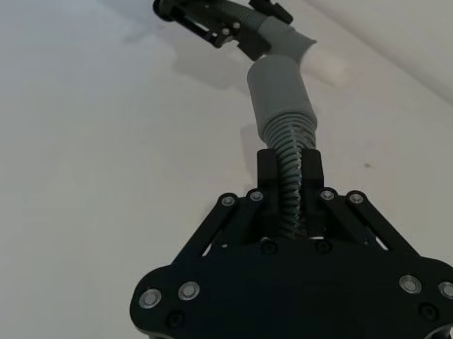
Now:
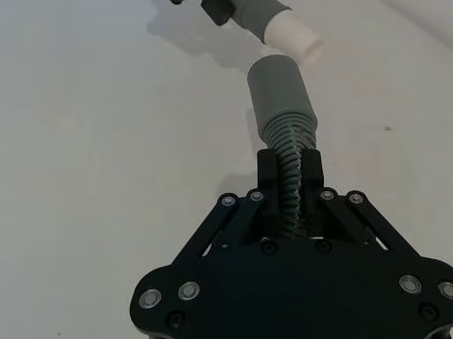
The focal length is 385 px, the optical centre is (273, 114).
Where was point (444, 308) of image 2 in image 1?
on the gripper
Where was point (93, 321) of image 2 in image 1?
out of view
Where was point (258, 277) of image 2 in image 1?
on the gripper
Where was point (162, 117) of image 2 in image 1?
[152, 160]
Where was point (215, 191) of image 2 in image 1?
hidden
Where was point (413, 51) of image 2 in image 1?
[389, 92]
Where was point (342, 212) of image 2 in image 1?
on the gripper
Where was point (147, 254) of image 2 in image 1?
hidden
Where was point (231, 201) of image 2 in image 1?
on the gripper
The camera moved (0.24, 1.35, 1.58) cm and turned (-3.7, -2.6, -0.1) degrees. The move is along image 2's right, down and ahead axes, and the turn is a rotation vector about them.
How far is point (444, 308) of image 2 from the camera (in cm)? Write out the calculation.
Same point in image 1: it moves with the camera, so can't triangulate
Depth by eye ≈ 9.7 cm
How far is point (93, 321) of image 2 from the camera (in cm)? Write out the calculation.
Same point in image 1: out of view, so can't triangulate
Depth by eye ≈ 18.1 cm
